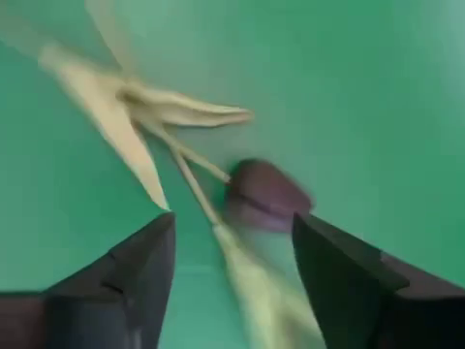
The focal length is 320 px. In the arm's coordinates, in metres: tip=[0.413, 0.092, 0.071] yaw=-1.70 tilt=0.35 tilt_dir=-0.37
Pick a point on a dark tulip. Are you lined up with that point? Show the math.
Dark tulip: at (264, 197)
Spot straight below the gripper: (213, 201)
Error right in the image ≈ 0.028 m
Error up in the image ≈ 0.003 m
Image right, in the arm's axes = (cos(yaw), sin(yaw)) = (cos(-1.70), sin(-1.70)) = (-0.129, -0.992)
Image up, in the arm's axes = (-sin(yaw), cos(yaw)) = (0.992, -0.129)
Move = error right × image right + error up × image up = 0.028 × (-0.129, -0.992) + 0.003 × (0.992, -0.129) = (-0.001, -0.028) m
Goal = tip + move = (0.413, 0.092) + (-0.001, -0.028) = (0.412, 0.064) m
Length of the move = √((-0.001)² + (-0.028)²) = 0.028 m
Lined up (within 0.02 m)? 0.028 ≥ 0.02, so no
